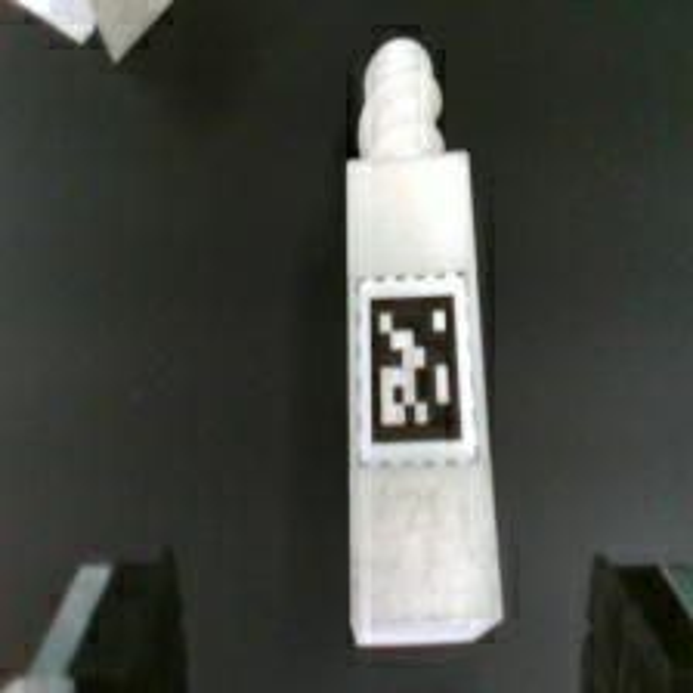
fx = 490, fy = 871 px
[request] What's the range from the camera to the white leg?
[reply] 116 millimeters
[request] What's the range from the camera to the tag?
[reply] 105 millimeters
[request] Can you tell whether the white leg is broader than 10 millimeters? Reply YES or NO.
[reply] YES
